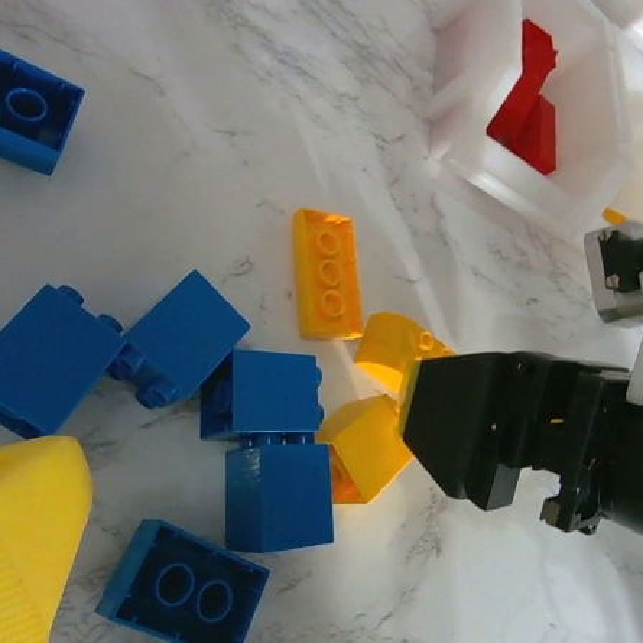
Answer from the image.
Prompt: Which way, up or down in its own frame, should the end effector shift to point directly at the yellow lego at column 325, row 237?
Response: Down.

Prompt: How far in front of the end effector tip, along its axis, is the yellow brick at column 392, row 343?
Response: 0.169 metres.

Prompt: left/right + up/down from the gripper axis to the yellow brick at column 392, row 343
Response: Right by 0.009 metres, down by 0.090 metres.

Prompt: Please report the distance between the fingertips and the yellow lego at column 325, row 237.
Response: 0.204 metres.

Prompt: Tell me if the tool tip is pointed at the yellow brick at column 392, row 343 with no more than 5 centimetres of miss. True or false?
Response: False.

